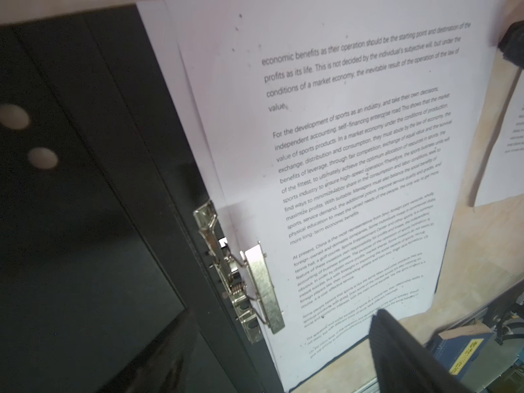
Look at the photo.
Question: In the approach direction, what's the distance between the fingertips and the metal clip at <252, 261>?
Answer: 3.1 centimetres.

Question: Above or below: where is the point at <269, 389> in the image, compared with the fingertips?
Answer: Below.

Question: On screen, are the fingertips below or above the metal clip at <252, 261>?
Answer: Below.

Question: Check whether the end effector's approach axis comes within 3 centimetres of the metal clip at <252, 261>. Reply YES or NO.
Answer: YES.

